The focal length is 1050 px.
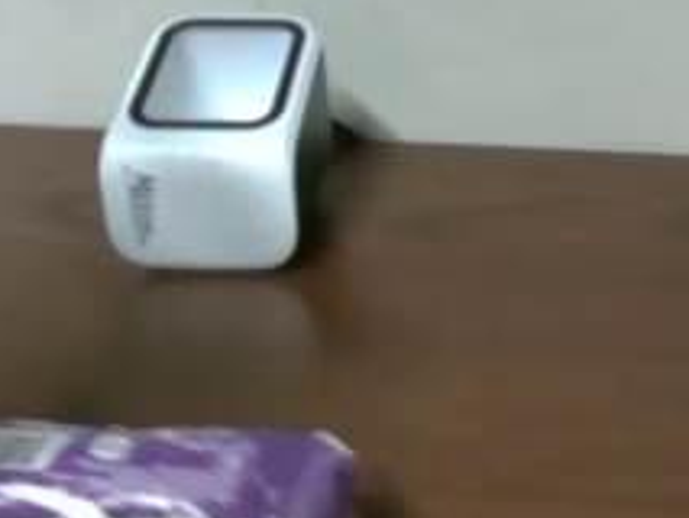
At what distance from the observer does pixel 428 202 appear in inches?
21.96

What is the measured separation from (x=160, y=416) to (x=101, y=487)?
126mm

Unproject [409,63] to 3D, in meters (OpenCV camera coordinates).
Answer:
(0.039, -0.111, 0.611)

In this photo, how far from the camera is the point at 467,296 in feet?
1.540

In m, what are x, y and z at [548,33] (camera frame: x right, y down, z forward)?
(0.113, -0.125, 0.577)

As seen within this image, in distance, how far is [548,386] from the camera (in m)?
0.402

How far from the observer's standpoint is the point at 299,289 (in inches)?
19.40

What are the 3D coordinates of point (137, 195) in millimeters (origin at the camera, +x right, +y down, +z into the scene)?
(-87, -27, 504)

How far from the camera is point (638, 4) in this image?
0.553 meters

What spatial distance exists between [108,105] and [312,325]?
278 mm

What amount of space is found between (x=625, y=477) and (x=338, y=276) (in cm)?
19.2

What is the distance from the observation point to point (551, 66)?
0.585 metres

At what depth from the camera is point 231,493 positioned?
286 mm

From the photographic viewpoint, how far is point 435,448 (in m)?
0.380

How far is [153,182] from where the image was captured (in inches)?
19.64

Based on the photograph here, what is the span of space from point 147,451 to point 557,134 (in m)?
0.367

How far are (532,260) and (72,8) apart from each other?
0.323 metres

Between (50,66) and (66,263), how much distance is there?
7.41 inches
